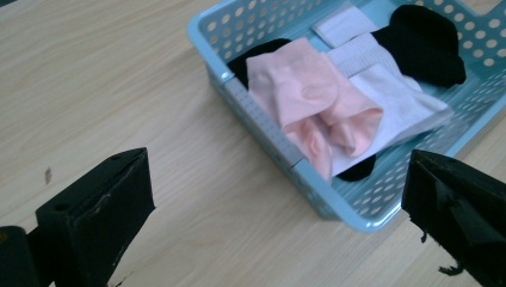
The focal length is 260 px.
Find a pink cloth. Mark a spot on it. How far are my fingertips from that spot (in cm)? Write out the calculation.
Where the fingertips would meet: pixel (275, 160), depth ≈ 11.4 cm
Pink cloth: pixel (324, 113), depth ≈ 23.9 cm
Forward = object depth - fingertip depth = 23.9 - 11.4 = 12.5 cm
Right of the fingertips ≈ 5.6 cm
Down from the fingertips ≈ -3.6 cm
Total distance = sqrt(forward^2 + right^2 + down^2) = sqrt(12.5^2 + 5.6^2 + (-3.6)^2) = 14.2 cm
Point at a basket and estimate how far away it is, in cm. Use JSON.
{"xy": [241, 23], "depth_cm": 25.1}
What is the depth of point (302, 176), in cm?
17.6
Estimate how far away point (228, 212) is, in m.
0.243
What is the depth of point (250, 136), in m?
0.269
